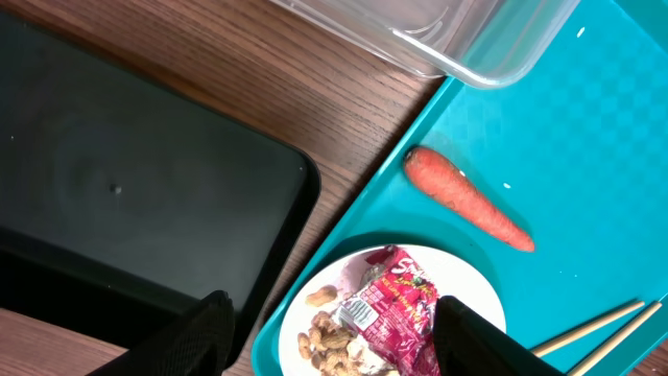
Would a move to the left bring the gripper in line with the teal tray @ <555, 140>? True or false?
False.
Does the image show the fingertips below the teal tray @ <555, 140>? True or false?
True.
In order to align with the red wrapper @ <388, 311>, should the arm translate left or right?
Hmm, right.
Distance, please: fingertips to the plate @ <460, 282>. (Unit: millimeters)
204 mm in a straight line.
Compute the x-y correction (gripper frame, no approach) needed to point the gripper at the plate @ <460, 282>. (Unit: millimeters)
Shift 100 mm right and 112 mm down.
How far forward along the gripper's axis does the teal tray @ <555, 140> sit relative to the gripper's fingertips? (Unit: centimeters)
18 cm forward.
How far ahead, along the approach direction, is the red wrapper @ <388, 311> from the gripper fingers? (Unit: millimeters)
Roughly 126 mm ahead of the tips.
